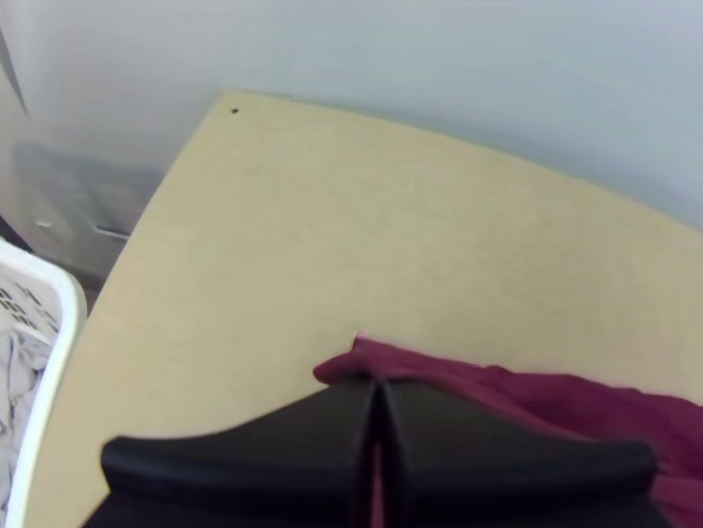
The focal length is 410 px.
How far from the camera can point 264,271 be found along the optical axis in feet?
0.887

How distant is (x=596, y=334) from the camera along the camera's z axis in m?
0.257

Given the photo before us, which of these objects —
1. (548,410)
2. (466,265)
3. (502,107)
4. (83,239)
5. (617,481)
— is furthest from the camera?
(83,239)

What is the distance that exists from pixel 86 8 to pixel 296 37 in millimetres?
233

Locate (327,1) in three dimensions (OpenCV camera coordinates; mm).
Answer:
(-21, -202, 267)

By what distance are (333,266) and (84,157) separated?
48.3cm

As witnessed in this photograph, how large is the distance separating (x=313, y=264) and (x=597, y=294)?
21.6cm

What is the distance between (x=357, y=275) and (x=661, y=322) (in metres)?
0.255

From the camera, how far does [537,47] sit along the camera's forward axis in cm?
25.7

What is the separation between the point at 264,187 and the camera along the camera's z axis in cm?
30.4

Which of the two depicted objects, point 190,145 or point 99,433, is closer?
point 99,433

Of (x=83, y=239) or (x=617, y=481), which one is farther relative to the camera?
(x=83, y=239)

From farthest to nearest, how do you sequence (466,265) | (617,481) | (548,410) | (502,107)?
(502,107), (466,265), (548,410), (617,481)

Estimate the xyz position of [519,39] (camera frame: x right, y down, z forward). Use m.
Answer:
(0.125, -0.173, 0.256)

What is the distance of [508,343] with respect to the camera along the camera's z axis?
25.2cm

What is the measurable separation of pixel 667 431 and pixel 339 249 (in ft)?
0.890

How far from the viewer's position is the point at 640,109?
267mm

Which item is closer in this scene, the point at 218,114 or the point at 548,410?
the point at 548,410

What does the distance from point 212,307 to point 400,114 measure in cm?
23.2

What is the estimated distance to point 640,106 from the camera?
0.265 meters

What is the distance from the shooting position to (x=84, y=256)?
2.877 ft

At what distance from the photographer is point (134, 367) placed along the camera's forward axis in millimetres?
233

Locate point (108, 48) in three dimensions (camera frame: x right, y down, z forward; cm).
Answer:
(-25.9, -22.7, 32.9)
